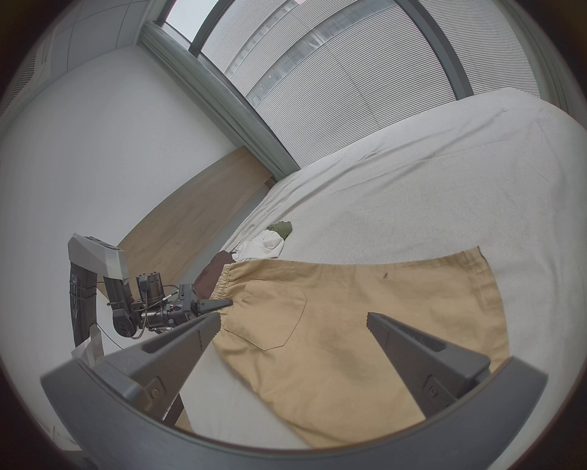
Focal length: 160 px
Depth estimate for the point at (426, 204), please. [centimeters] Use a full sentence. The estimated depth of the point at (426, 204) from the camera is 23.5 cm.
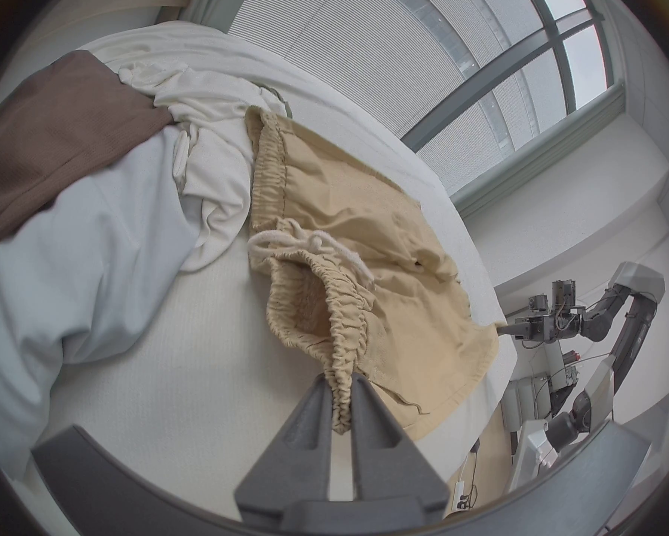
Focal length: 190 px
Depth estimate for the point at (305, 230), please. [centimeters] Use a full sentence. The estimated depth of the point at (305, 230) from the camera is 17.7 cm.
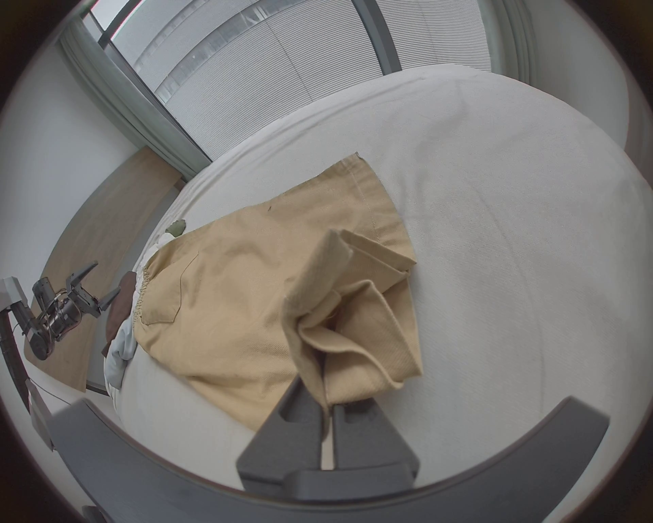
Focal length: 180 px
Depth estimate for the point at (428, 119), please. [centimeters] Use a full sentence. The estimated depth of the point at (428, 119) from the camera is 21.4 cm.
